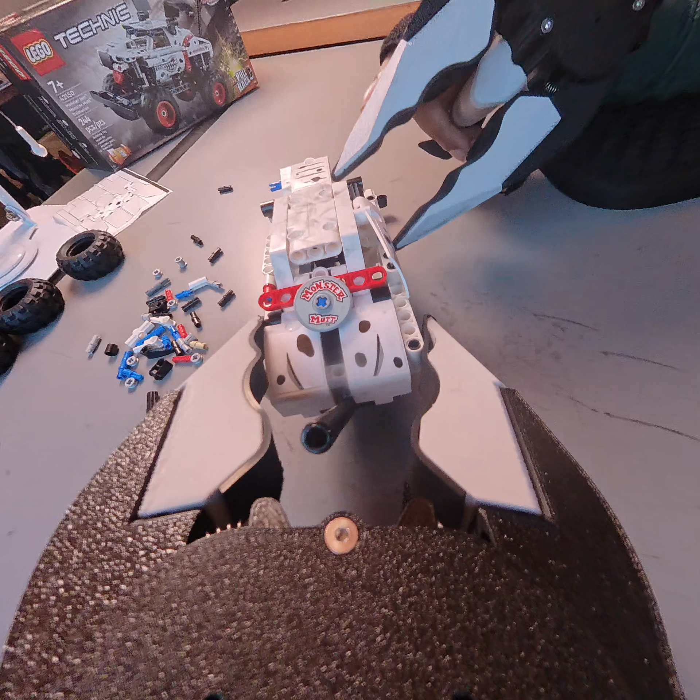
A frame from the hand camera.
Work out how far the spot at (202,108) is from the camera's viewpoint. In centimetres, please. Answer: Roughly 43.8 centimetres.
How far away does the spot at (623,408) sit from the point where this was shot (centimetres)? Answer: The camera is 15.2 centimetres from the spot at (623,408).
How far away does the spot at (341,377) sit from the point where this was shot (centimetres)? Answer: That's 11.6 centimetres.
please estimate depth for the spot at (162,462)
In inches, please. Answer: Estimated at 2.7 inches.
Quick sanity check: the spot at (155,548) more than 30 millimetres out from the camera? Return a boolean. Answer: true
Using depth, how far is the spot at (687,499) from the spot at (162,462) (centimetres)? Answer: Around 20.5 centimetres.
